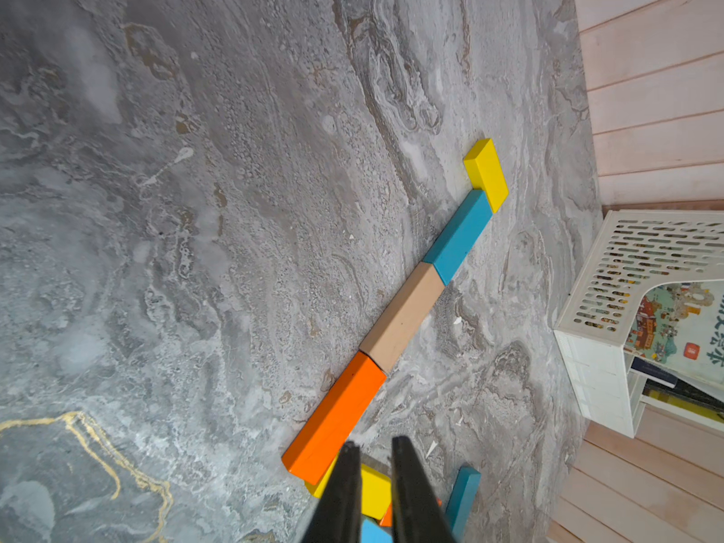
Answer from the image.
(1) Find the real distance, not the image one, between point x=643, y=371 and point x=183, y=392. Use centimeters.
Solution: ~65.4 centimetres
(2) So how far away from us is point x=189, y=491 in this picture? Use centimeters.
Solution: Looks like 18.1 centimetres.
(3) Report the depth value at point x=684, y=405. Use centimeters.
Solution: Somewhere near 51.5 centimetres.
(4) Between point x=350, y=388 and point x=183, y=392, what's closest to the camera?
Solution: I'd say point x=183, y=392.
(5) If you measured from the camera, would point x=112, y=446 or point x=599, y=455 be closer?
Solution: Going with point x=112, y=446.
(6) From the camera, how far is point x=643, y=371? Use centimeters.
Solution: Around 48.2 centimetres.
